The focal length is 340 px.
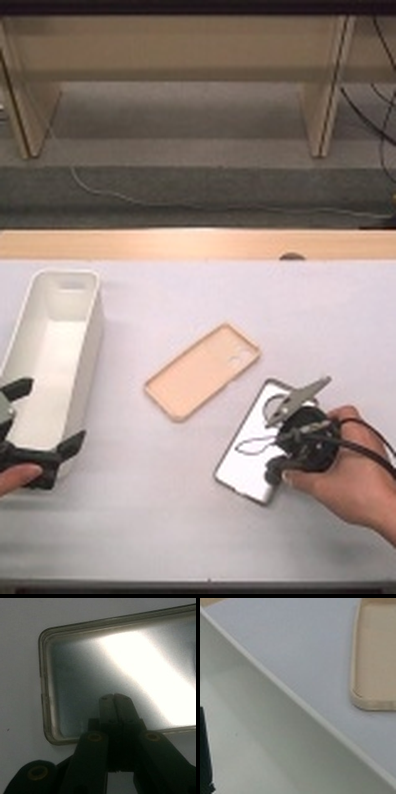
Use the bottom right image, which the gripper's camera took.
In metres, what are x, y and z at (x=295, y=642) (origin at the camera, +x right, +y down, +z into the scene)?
(-0.001, -0.054, 0.341)

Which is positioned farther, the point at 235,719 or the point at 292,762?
the point at 235,719

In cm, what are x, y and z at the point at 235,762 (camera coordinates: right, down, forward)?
(-4.2, 4.5, 23.9)

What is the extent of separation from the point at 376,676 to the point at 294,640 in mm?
100

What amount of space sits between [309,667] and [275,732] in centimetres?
13.0

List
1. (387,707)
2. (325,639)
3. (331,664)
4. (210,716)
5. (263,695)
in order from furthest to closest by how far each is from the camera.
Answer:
1. (325,639)
2. (331,664)
3. (210,716)
4. (387,707)
5. (263,695)

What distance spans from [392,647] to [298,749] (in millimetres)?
183

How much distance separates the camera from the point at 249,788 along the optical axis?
22.3 cm

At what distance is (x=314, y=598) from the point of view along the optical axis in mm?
404

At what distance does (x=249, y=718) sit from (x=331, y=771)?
0.321 ft

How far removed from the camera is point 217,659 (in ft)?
0.731

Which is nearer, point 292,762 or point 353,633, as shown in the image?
point 292,762

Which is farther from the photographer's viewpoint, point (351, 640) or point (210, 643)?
point (351, 640)

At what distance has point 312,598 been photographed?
404mm

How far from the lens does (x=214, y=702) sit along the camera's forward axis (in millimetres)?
284

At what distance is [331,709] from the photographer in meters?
0.266

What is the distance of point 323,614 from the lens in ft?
1.223

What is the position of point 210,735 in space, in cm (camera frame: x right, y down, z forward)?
(-6.4, 2.9, 26.1)

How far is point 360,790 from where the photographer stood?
5.03 inches

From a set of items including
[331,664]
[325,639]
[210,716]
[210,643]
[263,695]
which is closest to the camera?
[263,695]

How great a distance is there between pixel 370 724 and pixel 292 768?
79mm

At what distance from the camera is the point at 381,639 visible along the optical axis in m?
0.323

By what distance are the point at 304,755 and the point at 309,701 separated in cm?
11.4
